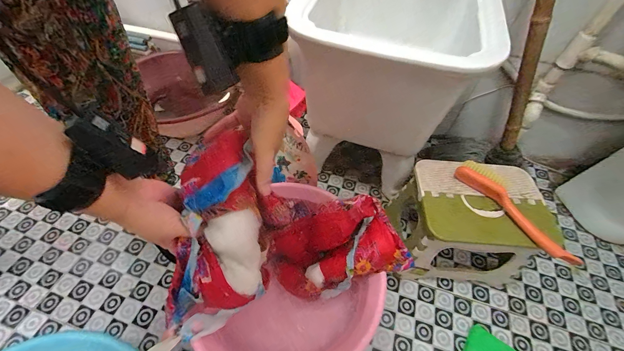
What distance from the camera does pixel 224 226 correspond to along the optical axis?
318 millimetres

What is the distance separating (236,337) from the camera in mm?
483

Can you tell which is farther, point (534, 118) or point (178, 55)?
point (178, 55)

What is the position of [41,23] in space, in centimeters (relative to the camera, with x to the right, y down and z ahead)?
(-29.4, -16.5, 30.1)

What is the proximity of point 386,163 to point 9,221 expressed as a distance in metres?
0.884

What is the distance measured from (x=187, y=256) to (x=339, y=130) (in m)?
0.387

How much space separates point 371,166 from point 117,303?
0.650 m

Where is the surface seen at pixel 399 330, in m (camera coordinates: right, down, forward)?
(0.175, 0.310, 0.553)

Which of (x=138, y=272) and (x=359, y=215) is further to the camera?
(x=138, y=272)

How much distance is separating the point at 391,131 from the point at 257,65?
0.349m

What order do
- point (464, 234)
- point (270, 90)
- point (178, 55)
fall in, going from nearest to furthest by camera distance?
point (270, 90) < point (464, 234) < point (178, 55)

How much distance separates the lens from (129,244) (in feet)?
2.044

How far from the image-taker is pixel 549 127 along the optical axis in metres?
0.815

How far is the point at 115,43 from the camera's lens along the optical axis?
35.2 cm

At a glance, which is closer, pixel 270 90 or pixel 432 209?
pixel 270 90

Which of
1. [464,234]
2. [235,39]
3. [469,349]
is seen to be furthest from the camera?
[469,349]

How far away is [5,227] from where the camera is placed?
627mm

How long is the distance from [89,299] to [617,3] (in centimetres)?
115.6

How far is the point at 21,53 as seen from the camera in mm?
319

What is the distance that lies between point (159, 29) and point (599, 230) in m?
1.345

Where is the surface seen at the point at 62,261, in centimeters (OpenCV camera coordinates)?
(-53.2, 18.3, 59.0)

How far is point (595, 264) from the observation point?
66.3 centimetres

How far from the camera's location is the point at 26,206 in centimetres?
65.2
